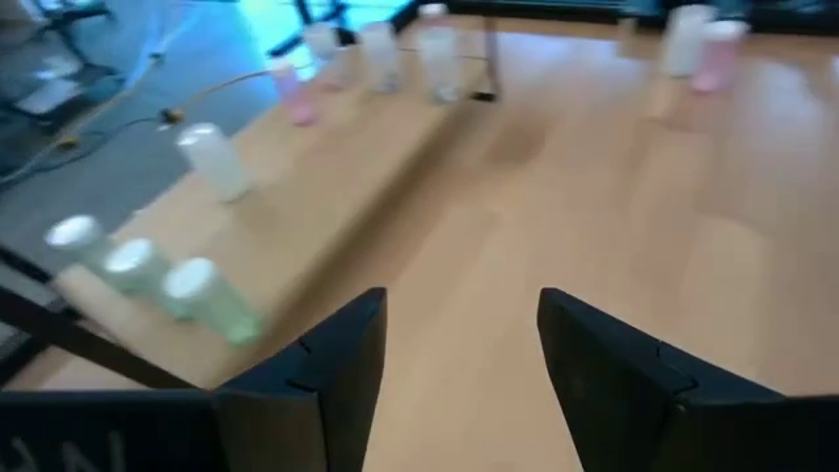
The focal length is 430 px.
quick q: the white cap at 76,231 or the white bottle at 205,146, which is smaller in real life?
The white cap.
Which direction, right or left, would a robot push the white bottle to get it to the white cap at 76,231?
Left.
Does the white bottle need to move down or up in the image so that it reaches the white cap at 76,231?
Down.
